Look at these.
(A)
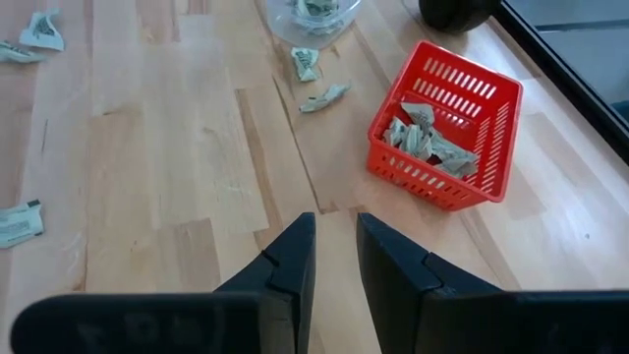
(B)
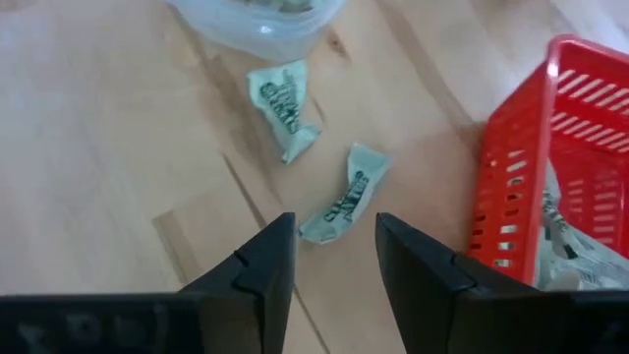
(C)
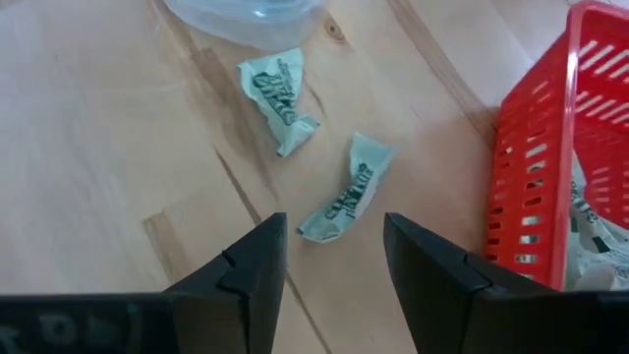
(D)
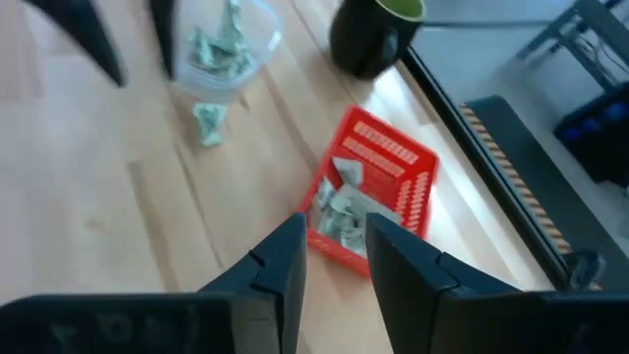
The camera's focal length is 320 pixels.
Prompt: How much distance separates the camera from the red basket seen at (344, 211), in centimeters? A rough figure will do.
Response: 31 cm.

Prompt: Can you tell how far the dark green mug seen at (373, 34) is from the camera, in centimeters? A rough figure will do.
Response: 37 cm.

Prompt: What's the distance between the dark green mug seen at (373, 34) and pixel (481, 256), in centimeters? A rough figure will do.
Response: 28 cm.

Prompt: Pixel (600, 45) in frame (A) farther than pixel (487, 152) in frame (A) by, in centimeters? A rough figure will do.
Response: 183 cm.

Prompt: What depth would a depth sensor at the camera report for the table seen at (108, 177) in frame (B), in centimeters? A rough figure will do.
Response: 15 cm.

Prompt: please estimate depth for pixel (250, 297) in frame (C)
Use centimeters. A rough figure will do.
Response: 6 cm.

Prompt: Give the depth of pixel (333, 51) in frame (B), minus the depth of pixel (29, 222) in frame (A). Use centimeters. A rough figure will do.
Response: -5 cm.

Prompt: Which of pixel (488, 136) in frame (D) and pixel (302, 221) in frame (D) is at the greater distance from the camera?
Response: Pixel (488, 136) in frame (D).

